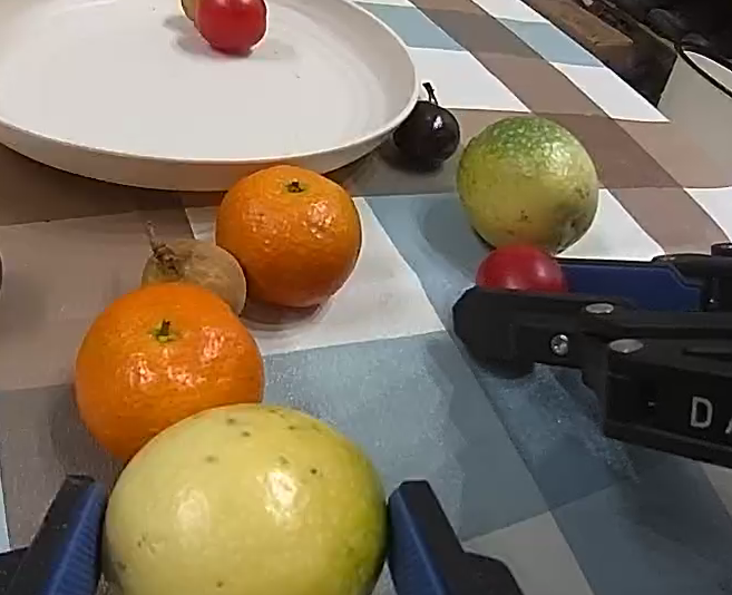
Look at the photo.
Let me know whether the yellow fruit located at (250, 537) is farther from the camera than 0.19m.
No
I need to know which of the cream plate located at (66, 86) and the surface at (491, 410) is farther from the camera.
The cream plate located at (66, 86)
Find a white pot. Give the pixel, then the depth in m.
(718, 108), 1.260m
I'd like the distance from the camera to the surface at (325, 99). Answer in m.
0.323m
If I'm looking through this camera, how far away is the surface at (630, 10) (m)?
1.689m
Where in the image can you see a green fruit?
(528, 183)
